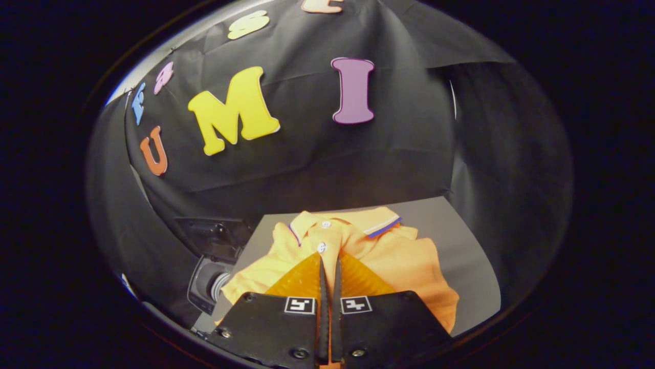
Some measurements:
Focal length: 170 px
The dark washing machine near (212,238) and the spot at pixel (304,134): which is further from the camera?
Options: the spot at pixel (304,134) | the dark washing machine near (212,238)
the spot at pixel (304,134)

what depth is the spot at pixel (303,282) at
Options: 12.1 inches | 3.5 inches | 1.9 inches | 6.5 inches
3.5 inches

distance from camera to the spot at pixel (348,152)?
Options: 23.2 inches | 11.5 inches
23.2 inches

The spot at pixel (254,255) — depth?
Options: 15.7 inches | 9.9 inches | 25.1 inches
9.9 inches

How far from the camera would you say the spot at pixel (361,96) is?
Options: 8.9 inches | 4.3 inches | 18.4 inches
18.4 inches

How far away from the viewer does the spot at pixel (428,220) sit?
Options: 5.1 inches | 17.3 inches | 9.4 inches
9.4 inches

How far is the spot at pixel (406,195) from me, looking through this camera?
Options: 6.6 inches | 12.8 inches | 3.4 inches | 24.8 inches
24.8 inches

